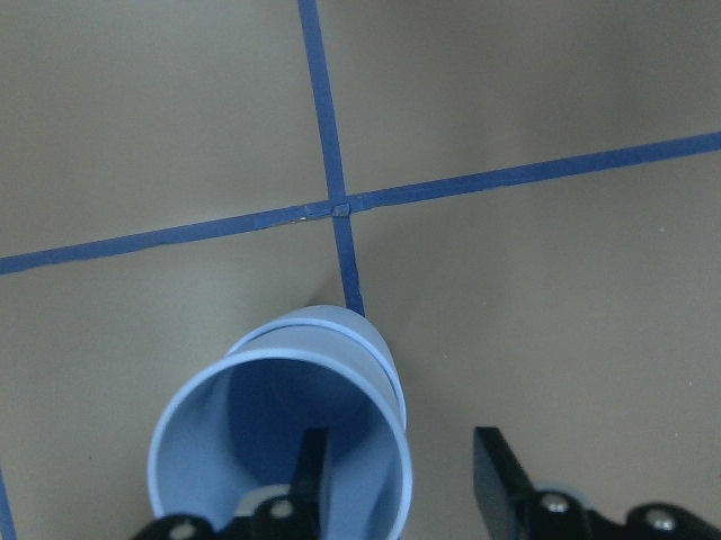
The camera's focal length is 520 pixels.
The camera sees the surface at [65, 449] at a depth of 12.6 inches.
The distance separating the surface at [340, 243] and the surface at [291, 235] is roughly 1.1 inches.
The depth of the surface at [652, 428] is 11.8 inches.
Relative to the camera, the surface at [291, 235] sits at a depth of 11.8 inches.
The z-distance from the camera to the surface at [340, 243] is 11.7 inches.
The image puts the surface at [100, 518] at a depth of 12.7 inches.
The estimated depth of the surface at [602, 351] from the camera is 11.7 inches.
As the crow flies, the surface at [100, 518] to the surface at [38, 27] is 11.5 inches.
